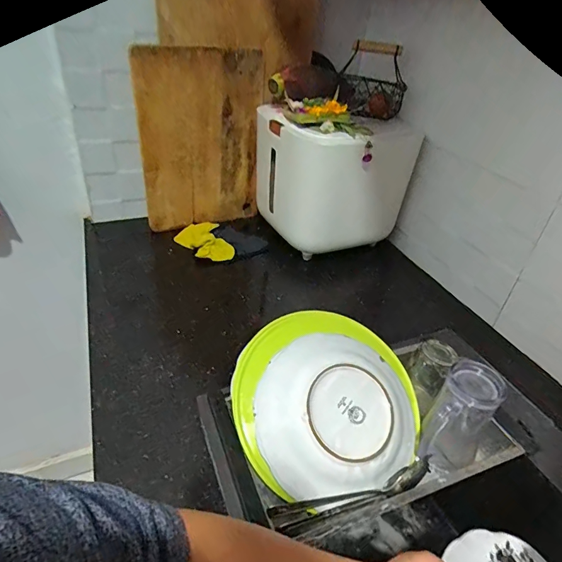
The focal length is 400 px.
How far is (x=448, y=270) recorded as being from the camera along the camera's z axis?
76.2cm

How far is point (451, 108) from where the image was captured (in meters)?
0.75

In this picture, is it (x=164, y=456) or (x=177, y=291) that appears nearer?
(x=164, y=456)

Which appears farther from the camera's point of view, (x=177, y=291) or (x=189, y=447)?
(x=177, y=291)

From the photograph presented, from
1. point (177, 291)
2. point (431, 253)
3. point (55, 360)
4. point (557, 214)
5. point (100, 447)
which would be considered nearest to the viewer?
point (100, 447)

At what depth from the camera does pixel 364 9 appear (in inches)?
35.24

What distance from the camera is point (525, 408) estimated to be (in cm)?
55.5

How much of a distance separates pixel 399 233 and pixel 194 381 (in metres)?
0.51

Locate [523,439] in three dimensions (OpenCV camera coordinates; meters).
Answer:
(0.306, 0.200, 0.508)

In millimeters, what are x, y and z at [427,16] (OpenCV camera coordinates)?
(270, -488, 743)

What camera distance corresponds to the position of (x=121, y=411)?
0.49 metres

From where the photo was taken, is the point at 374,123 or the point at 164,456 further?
the point at 374,123

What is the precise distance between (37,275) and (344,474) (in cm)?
85.3

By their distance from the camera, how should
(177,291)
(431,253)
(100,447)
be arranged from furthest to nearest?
(431,253)
(177,291)
(100,447)

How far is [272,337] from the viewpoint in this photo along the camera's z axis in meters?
0.53

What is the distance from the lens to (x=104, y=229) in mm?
898

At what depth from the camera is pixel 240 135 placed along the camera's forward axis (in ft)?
2.82

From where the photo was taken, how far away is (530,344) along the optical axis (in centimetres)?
63.7

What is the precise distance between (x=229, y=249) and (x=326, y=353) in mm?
375

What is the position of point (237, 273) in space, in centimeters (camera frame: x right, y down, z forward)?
(-8.5, -1.5, 77.8)

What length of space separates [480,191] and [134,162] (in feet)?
2.28

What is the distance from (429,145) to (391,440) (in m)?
0.56

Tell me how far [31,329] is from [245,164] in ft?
2.40
